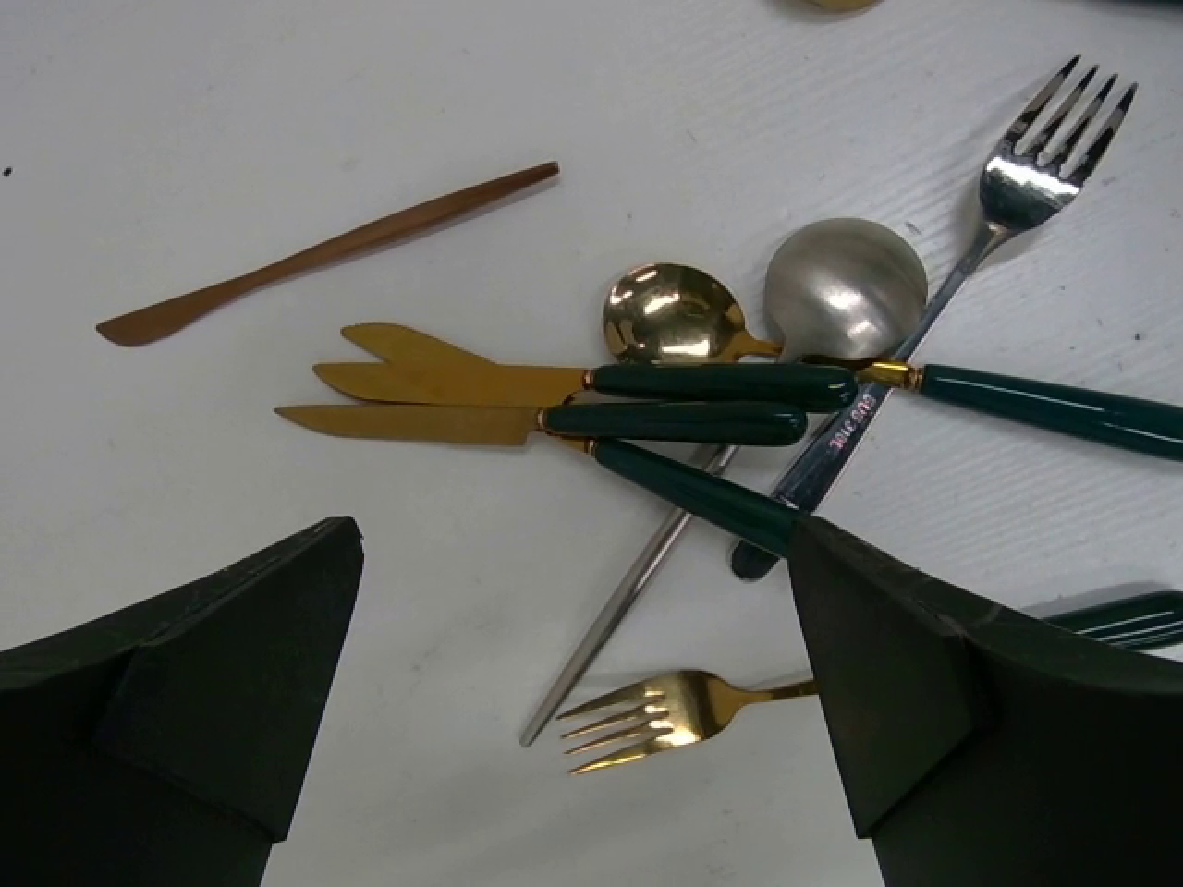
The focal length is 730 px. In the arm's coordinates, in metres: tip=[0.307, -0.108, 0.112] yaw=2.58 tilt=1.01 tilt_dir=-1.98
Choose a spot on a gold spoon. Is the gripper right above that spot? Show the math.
Gold spoon: pixel (668, 313)
Where the gripper would land: (651, 530)
Error right in the image ≈ 0.010 m
Error up in the image ≈ 0.068 m
Image right, in the arm's axes = (cos(yaw), sin(yaw)) = (cos(2.58), sin(2.58)) = (-0.846, 0.533)
Image up, in the arm's axes = (-sin(yaw), cos(yaw)) = (-0.533, -0.846)
Move = error right × image right + error up × image up = 0.010 × (-0.846, 0.533) + 0.068 × (-0.533, -0.846) = (-0.045, -0.052) m
New position = tip + move = (0.307, -0.108) + (-0.045, -0.052) = (0.262, -0.160) m
Length of the move = √((-0.045)² + (-0.052)²) = 0.069 m
Lined up (within 0.02 m)? 0.069 ≥ 0.02, so no
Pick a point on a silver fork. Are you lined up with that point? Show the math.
Silver fork: pixel (1028, 183)
Where the gripper would land: (651, 530)
Error right in the image ≈ 0.116 m
Error up in the image ≈ 0.099 m
Image right, in the arm's axes = (cos(yaw), sin(yaw)) = (cos(2.58), sin(2.58)) = (-0.846, 0.533)
Image up, in the arm's axes = (-sin(yaw), cos(yaw)) = (-0.533, -0.846)
Move = error right × image right + error up × image up = 0.116 × (-0.846, 0.533) + 0.099 × (-0.533, -0.846) = (-0.151, -0.022) m
New position = tip + move = (0.307, -0.108) + (-0.151, -0.022) = (0.156, -0.130) m
Length of the move = √((-0.151)² + (-0.022)²) = 0.153 m
Lined up (within 0.02 m)? 0.153 ≥ 0.02, so no
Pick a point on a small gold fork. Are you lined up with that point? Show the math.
Small gold fork: pixel (679, 710)
Where the gripper would land: (651, 530)
Error right in the image ≈ 0.008 m
Error up in the image ≈ -0.058 m
Image right, in the arm's axes = (cos(yaw), sin(yaw)) = (cos(2.58), sin(2.58)) = (-0.846, 0.533)
Image up, in the arm's axes = (-sin(yaw), cos(yaw)) = (-0.533, -0.846)
Move = error right × image right + error up × image up = 0.008 × (-0.846, 0.533) + (-0.058) × (-0.533, -0.846) = (0.024, 0.053) m
New position = tip + move = (0.307, -0.108) + (0.024, 0.053) = (0.331, -0.055) m
Length of the move = √(0.024² + 0.053²) = 0.058 m
Lined up (within 0.02 m)? 0.058 ≥ 0.02, so no
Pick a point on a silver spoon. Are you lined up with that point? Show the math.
Silver spoon: pixel (840, 287)
Where the gripper would land: (651, 530)
Error right in the image ≈ 0.062 m
Error up in the image ≈ 0.074 m
Image right, in the arm's axes = (cos(yaw), sin(yaw)) = (cos(2.58), sin(2.58)) = (-0.846, 0.533)
Image up, in the arm's axes = (-sin(yaw), cos(yaw)) = (-0.533, -0.846)
Move = error right × image right + error up × image up = 0.062 × (-0.846, 0.533) + 0.074 × (-0.533, -0.846) = (-0.092, -0.030) m
New position = tip + move = (0.307, -0.108) + (-0.092, -0.030) = (0.215, -0.138) m
Length of the move = √((-0.092)² + (-0.030)²) = 0.097 m
Lined up (within 0.02 m)? 0.097 ≥ 0.02, so no
